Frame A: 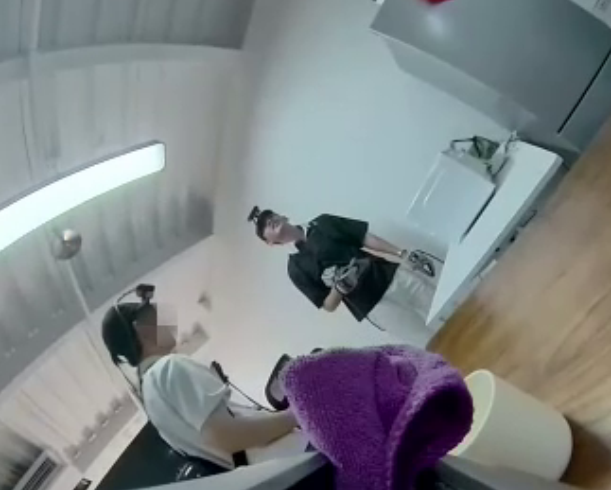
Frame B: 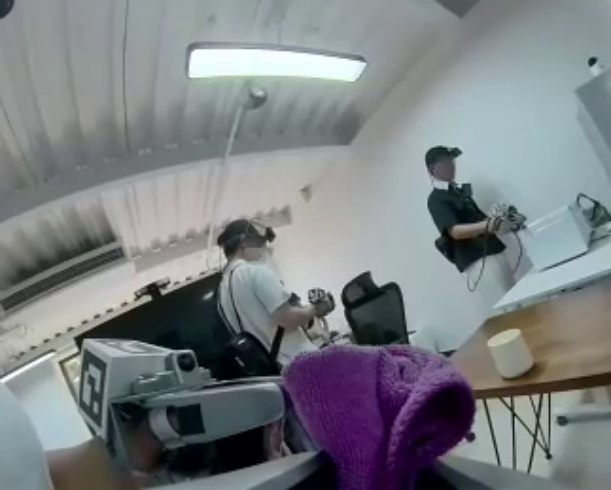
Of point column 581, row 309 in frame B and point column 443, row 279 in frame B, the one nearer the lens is point column 581, row 309 in frame B.
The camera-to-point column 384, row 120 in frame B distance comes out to 3.19 m.
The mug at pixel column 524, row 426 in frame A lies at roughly 0.15 m from the camera.
